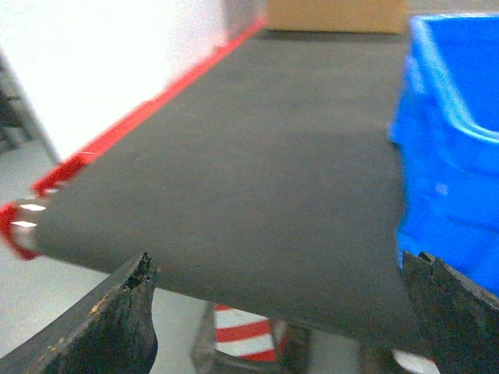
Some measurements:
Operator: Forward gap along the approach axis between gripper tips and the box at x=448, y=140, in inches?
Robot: 5.3
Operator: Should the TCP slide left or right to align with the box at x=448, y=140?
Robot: right
